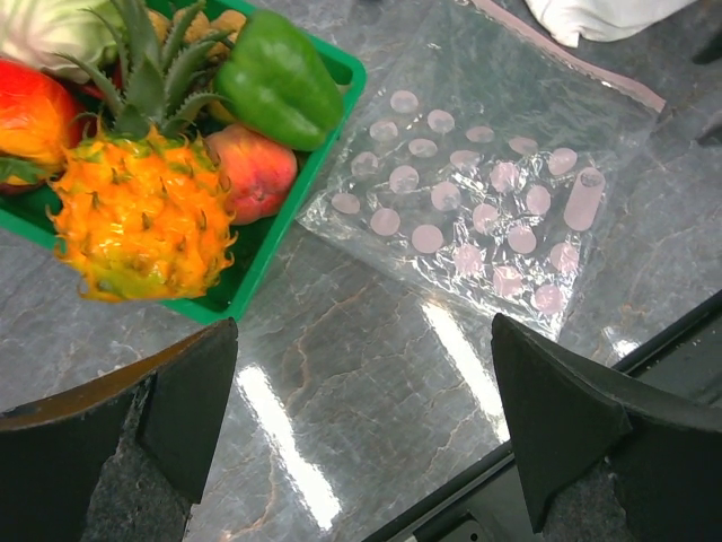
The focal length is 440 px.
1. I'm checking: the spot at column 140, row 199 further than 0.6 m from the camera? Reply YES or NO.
NO
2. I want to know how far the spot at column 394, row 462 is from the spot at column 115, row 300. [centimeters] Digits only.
25.5
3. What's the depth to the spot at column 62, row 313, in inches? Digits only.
14.2
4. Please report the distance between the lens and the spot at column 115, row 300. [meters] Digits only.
0.259
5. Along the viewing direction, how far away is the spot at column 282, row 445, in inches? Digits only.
14.5
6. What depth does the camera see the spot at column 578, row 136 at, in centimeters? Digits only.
45.5
